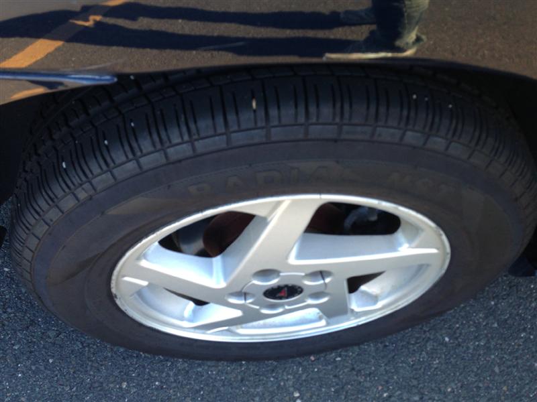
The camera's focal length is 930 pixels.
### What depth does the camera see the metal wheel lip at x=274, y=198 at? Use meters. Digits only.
1.088

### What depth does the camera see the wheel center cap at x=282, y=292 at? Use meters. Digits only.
1.263

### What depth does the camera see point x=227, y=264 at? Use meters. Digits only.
1.224

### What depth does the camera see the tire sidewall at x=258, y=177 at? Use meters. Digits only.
1.052

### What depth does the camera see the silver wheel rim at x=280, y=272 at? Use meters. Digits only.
1.213

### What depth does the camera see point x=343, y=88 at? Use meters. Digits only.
1.017

